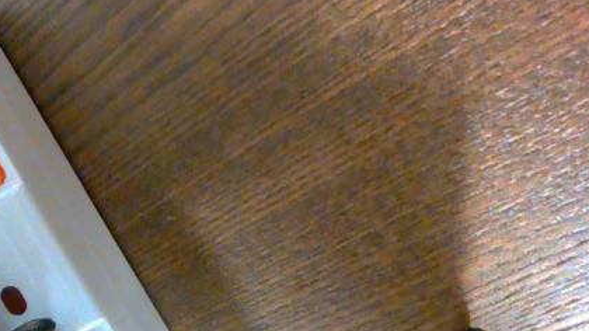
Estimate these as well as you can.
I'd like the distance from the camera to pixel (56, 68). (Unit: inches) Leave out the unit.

4.3

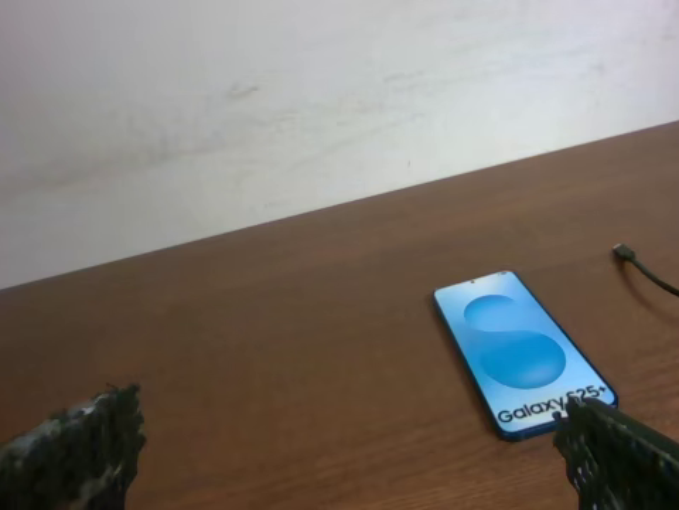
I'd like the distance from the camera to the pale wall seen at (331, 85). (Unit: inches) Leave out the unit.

22.0

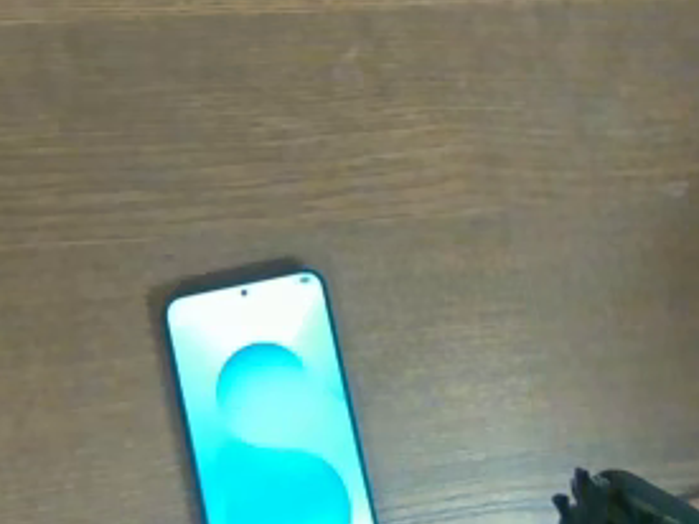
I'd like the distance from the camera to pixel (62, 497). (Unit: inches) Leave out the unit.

13.6

